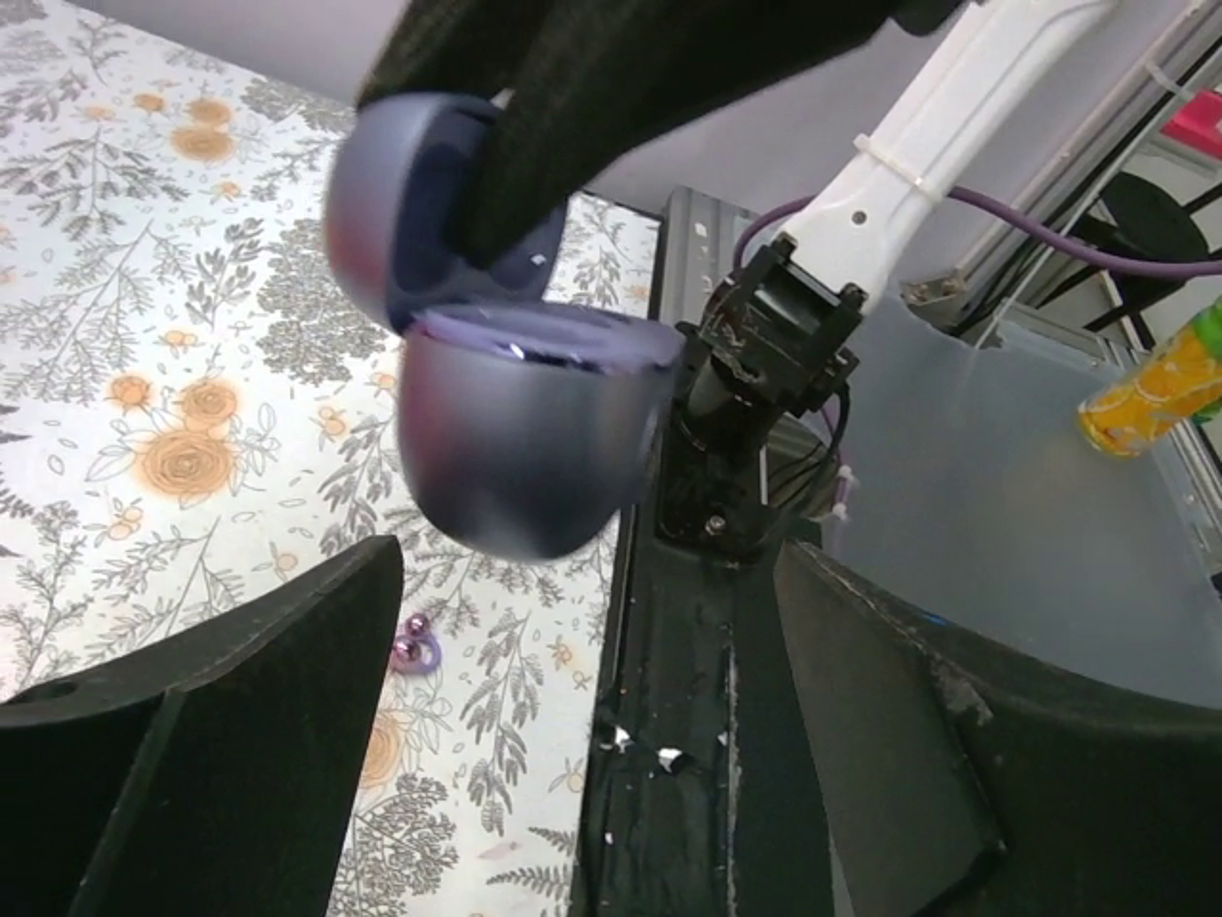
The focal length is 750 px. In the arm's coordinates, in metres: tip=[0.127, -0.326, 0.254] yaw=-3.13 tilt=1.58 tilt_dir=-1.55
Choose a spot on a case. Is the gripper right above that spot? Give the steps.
Case: at (516, 411)
Where the gripper would land: (421, 841)
Gap right in the image ≈ -0.029 m (as if seen from straight overhead; perspective puts the point's pixel right of the landing spot)
Gap up in the image ≈ -0.031 m (as if seen from straight overhead; perspective puts the point's pixel above the landing spot)
Image right, in the arm's axes = (cos(yaw), sin(yaw)) = (cos(-3.13), sin(-3.13)) = (-1.000, -0.012)
Image up, in the arm's axes = (-sin(yaw), cos(yaw)) = (0.012, -1.000)
Move = gap right × image right + gap up × image up = -0.029 × (-1.000, -0.012) + (-0.031) × (0.012, -1.000) = (0.029, 0.031) m
New position = tip + move = (0.127, -0.326) + (0.029, 0.031) = (0.156, -0.295) m
Distance to move = √(0.029² + 0.031²) = 0.042 m
Lined up (within 0.02 m)? 0.042 ≥ 0.02, so no
